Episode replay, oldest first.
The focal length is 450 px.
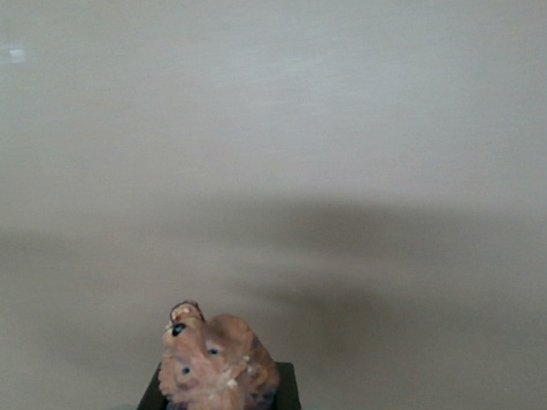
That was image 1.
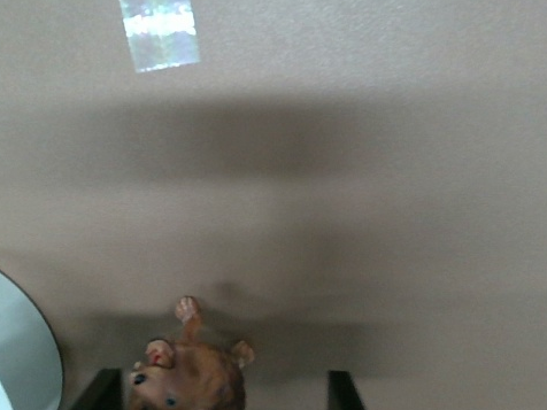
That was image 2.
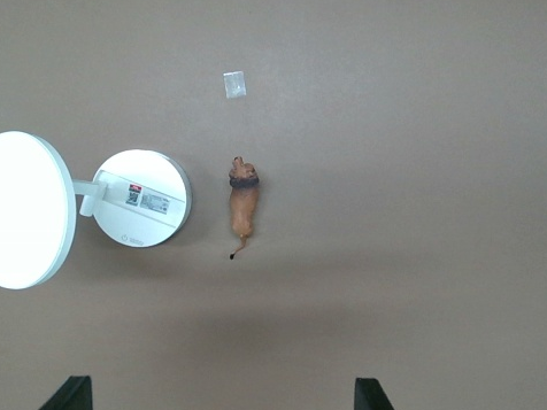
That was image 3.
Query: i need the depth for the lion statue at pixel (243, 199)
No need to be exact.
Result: 507 mm
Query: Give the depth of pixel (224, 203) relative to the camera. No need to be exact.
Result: 564 mm
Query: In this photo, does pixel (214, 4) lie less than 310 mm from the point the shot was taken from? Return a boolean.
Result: False
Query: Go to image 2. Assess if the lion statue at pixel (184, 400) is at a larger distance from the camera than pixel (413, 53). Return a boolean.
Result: False
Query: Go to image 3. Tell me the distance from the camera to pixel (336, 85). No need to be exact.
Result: 551 mm
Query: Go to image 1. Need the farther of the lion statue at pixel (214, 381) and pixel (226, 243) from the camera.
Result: Pixel (226, 243)
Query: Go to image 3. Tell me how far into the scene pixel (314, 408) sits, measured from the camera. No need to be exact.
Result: 586 mm
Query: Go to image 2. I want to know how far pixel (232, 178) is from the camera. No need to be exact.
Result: 170 mm
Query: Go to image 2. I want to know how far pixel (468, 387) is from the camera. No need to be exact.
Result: 194 mm
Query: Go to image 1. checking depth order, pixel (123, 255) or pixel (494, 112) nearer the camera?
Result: Pixel (494, 112)
